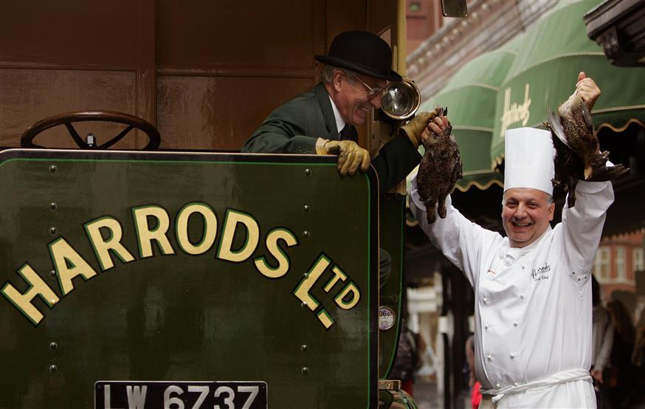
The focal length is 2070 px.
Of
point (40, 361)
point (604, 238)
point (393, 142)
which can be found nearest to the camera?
point (40, 361)

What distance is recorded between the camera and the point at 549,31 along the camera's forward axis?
71.3 feet

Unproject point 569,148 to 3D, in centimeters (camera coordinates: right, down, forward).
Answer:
(98, -22, 824)

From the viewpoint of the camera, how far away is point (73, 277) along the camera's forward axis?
23.1ft

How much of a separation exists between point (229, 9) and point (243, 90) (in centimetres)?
43

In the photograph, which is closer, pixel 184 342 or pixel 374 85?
pixel 184 342

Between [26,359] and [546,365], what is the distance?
277 cm

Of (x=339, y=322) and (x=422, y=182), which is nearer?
(x=339, y=322)

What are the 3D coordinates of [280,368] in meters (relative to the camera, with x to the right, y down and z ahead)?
(-0.14, 0.56, 7.13)

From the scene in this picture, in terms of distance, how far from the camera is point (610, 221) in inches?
966

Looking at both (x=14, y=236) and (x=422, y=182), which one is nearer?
(x=14, y=236)

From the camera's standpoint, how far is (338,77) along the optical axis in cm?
841

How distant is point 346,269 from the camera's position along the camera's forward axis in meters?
7.22

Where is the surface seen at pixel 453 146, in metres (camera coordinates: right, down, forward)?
(0.54, -0.24, 8.48)

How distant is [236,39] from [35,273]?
11.9 ft

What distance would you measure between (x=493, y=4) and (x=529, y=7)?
3.71 m

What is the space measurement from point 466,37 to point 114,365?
109ft

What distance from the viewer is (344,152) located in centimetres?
715

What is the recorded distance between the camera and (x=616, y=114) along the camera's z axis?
17.6 meters

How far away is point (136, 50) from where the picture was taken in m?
10.2

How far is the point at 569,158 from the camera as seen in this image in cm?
833

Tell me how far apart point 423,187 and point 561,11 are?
1307 cm

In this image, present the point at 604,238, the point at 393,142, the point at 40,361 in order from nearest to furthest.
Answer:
1. the point at 40,361
2. the point at 393,142
3. the point at 604,238
